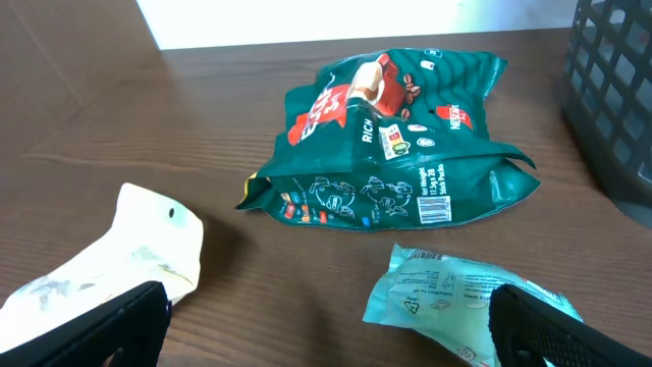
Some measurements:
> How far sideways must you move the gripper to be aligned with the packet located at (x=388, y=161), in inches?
1.7 in right.
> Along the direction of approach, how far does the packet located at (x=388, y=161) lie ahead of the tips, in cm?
14.4 cm along the approach axis.
